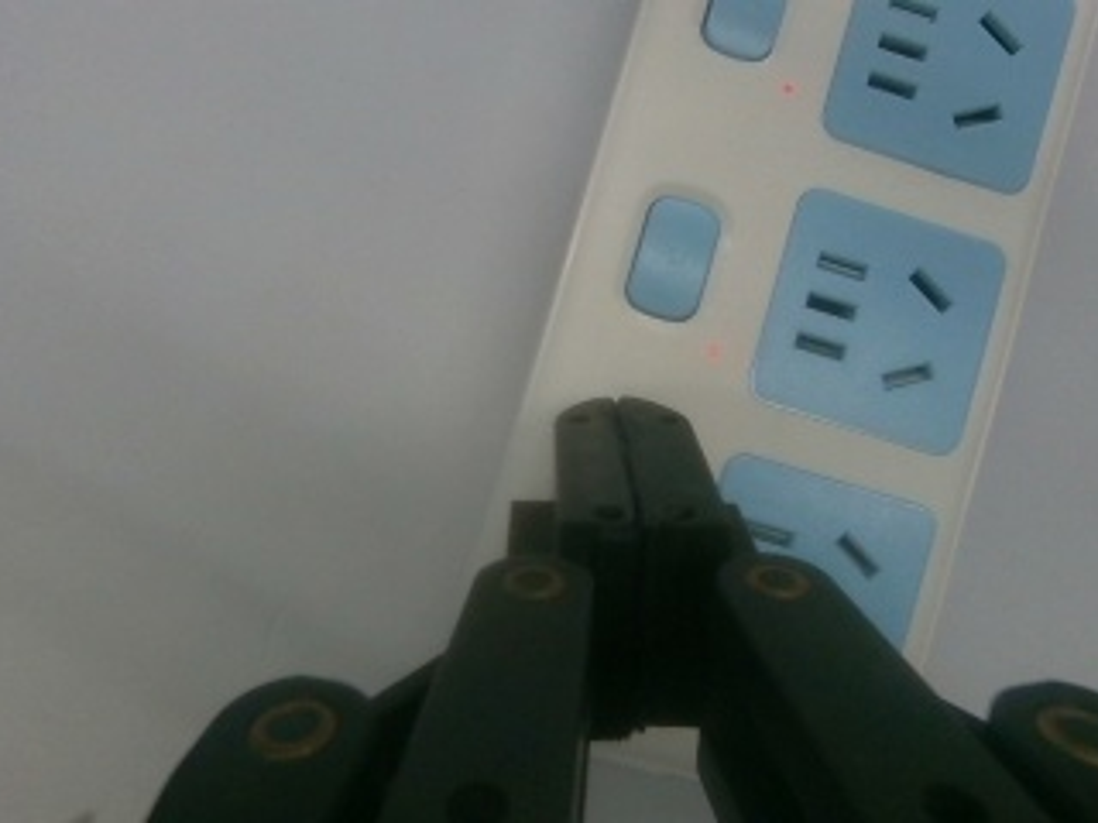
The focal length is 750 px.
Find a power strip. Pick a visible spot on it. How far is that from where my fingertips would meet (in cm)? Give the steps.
Where the fingertips would meet: at (606, 454), depth ~ 11.2 cm
Power strip: at (784, 327), depth ~ 11.5 cm
Ahead = object depth - fingertip depth = 11.5 - 11.2 = 0.3 cm
Right of the fingertips ~ 2.8 cm
Down from the fingertips ~ -1.9 cm
Straight-line distance = sqrt(ahead**2 + right**2 + down**2) = sqrt(0.3**2 + 2.8**2 + (-1.9)**2) = 3.4 cm
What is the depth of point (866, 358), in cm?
11.5
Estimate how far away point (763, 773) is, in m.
0.062
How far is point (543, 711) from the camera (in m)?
0.055
